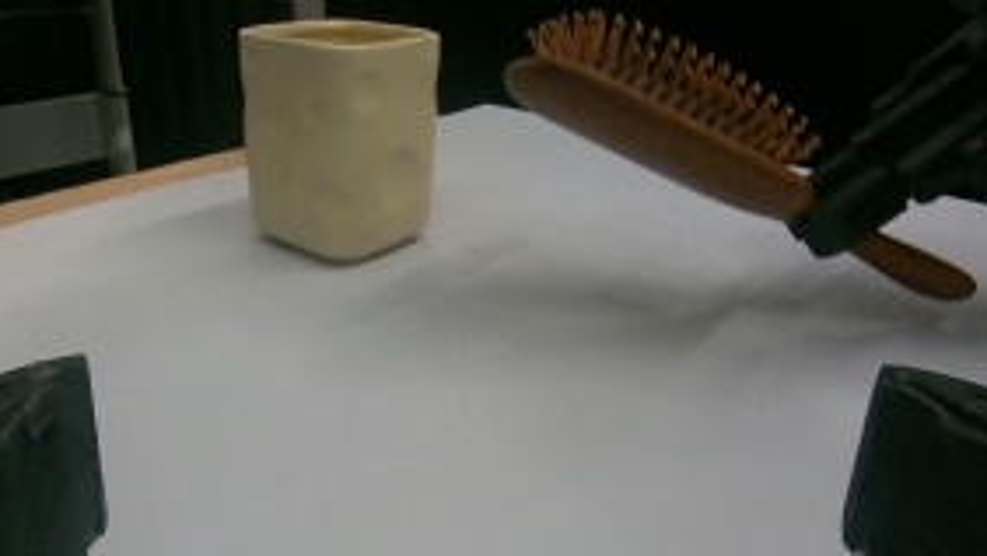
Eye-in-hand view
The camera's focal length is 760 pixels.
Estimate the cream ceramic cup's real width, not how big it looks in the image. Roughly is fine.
4 inches.

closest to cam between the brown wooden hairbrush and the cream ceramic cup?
The brown wooden hairbrush.

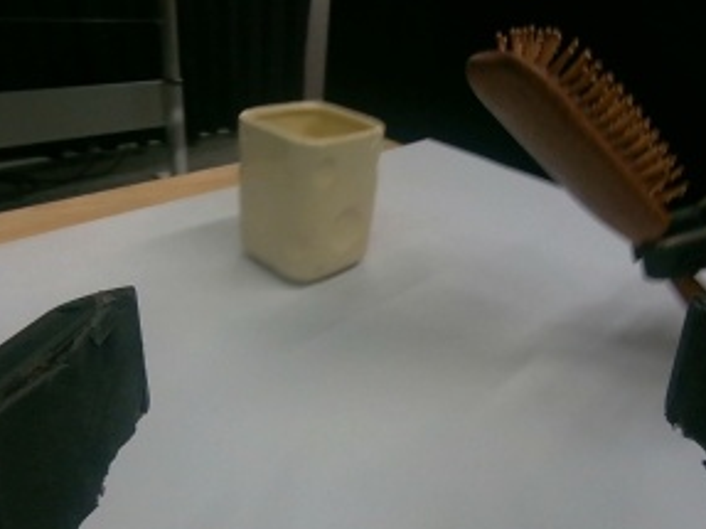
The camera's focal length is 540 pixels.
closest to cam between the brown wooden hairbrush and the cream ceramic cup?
The brown wooden hairbrush.

